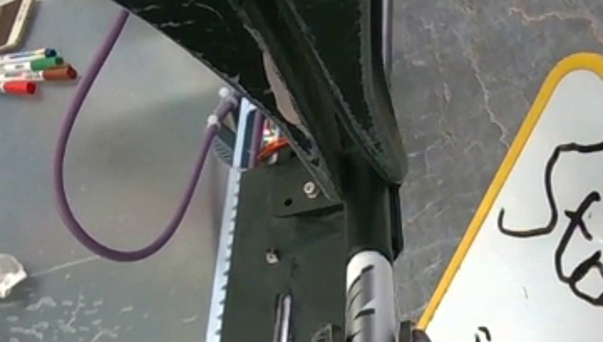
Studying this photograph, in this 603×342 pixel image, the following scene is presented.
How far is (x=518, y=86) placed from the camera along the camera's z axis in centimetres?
46.8

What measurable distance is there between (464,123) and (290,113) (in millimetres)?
338

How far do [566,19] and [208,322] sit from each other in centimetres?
31.5

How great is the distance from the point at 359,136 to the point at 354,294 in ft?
0.122

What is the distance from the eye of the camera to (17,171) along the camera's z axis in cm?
72.4

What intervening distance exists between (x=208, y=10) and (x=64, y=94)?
0.658 meters

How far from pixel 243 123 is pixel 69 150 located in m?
0.197

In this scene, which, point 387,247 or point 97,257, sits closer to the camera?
point 387,247

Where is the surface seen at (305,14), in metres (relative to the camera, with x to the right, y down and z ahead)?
(0.001, -0.027, 0.134)

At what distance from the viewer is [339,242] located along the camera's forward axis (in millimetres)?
477

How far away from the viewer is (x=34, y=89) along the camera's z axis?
2.569ft

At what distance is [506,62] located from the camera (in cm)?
48.3

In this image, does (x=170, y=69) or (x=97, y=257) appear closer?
(x=97, y=257)

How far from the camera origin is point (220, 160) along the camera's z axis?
58.2 centimetres

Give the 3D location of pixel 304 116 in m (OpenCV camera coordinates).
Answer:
(0.001, -0.011, 0.158)

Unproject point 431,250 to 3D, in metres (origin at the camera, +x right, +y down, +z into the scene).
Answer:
(0.081, 0.049, 0.440)

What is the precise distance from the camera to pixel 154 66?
0.693 metres

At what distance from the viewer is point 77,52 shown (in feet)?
2.556

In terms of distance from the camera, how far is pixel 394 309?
0.146m

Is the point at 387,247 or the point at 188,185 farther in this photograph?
the point at 188,185

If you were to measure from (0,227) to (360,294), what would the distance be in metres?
0.614

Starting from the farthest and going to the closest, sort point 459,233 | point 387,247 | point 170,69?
point 170,69
point 459,233
point 387,247

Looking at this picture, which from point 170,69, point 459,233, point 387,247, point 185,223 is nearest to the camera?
point 387,247
